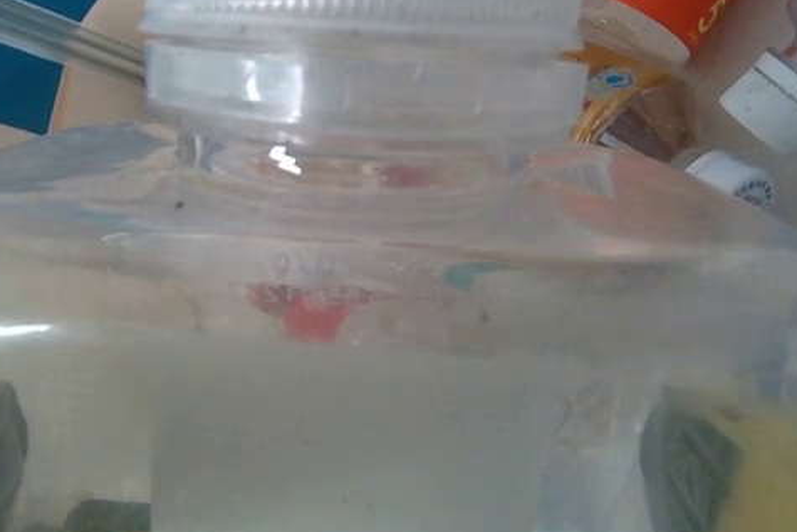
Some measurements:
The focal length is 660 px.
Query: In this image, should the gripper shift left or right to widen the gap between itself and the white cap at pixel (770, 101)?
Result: Left.
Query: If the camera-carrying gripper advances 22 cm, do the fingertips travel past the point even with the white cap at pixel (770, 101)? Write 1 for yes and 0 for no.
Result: 1
